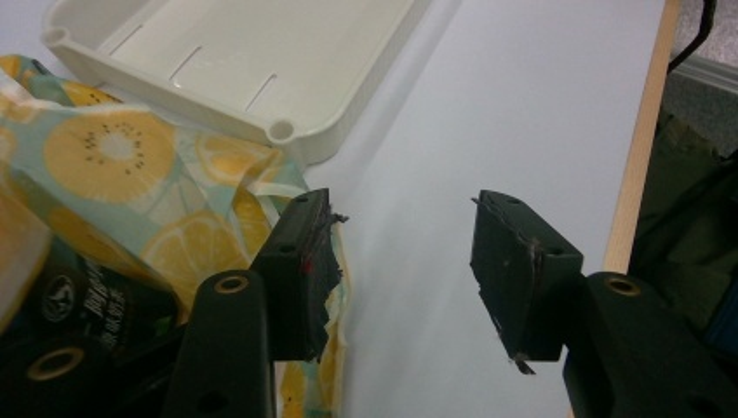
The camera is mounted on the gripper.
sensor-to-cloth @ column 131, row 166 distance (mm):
146
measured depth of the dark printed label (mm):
118
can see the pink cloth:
Nope.
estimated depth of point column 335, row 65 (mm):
264
